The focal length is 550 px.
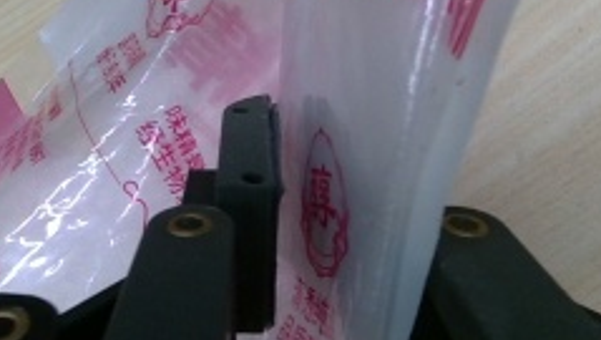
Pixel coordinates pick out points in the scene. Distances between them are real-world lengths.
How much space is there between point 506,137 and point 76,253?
0.107 metres

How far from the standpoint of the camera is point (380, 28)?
0.211 feet

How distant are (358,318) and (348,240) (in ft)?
0.035

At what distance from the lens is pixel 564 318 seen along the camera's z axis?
60mm

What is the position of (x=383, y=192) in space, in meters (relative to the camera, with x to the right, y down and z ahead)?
(0.010, 0.003, 0.067)

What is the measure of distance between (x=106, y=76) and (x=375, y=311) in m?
0.121

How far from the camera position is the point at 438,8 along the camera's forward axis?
5.7 cm

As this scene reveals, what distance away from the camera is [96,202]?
141 mm

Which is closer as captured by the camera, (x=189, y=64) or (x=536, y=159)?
(x=536, y=159)

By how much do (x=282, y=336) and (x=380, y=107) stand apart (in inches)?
1.96

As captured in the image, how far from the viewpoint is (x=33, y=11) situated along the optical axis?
7.21 inches

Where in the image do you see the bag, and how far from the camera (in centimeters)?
[106,154], 14.8 centimeters

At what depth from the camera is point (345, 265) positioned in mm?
78

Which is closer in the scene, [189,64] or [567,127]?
[567,127]

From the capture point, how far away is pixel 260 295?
83mm

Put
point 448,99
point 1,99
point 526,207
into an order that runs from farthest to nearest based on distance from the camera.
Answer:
point 1,99
point 526,207
point 448,99

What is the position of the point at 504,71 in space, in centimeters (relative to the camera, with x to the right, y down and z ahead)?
(4.7, -2.3, 12.9)

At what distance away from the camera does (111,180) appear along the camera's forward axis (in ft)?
0.474
